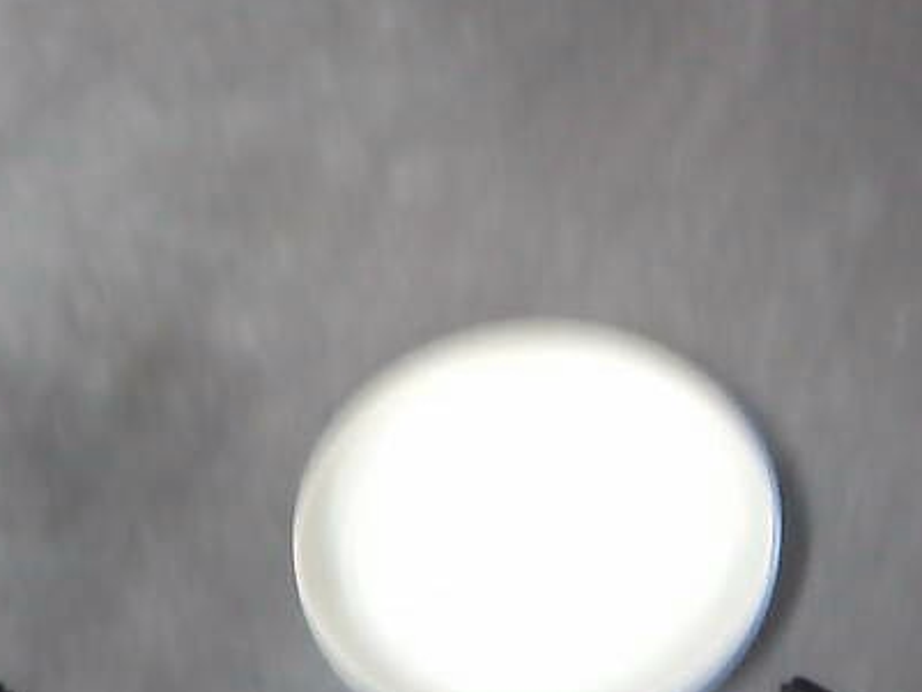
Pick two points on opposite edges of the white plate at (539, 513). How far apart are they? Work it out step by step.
Real size ≈ 21.5 cm
Edge pixels: (295, 539), (778, 539)
Size in the image = 778 - 295 = 483 px
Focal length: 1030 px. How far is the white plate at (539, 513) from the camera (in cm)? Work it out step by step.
Depth = focal length · real size / size in the image = 1030 · 21.5 / 483 = 45.8 cm
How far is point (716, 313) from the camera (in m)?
0.516
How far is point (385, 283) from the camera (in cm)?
58.4
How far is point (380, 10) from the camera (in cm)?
72.2
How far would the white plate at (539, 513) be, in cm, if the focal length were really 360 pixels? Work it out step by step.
Depth = focal length · real size / size in the image = 360 · 21.5 / 483 = 16.0 cm
